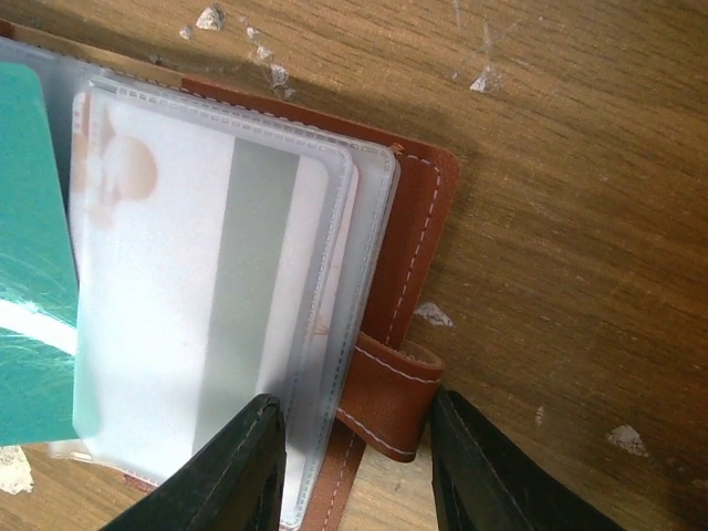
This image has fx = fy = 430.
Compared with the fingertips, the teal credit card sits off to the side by seven centimetres left.
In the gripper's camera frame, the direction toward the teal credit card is up.
